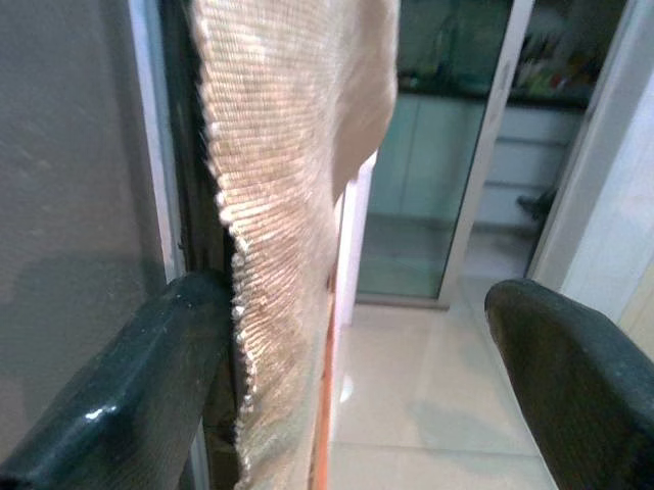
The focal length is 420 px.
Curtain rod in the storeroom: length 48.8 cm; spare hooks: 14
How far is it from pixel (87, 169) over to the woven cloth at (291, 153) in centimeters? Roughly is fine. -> ~5 centimetres.
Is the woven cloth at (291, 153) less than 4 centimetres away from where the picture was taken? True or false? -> False.
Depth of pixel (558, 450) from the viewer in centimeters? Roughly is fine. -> ~7 centimetres.
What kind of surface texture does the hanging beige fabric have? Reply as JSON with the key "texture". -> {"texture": "ribbed"}
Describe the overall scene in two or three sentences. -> A piece of beige fabric hangs in the foreground between two dark gripper fingers, next to a dark grey panel. Behind it, a pale, shiny tiled floor leads to a glass door in a metal frame. Beyond the door are light-coloured cabinets and a dark countertop with assorted items on it.
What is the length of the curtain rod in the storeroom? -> 48.8 cm
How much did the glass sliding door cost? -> Can't tell from the photo.
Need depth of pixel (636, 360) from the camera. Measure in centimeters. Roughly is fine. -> ~6 centimetres.
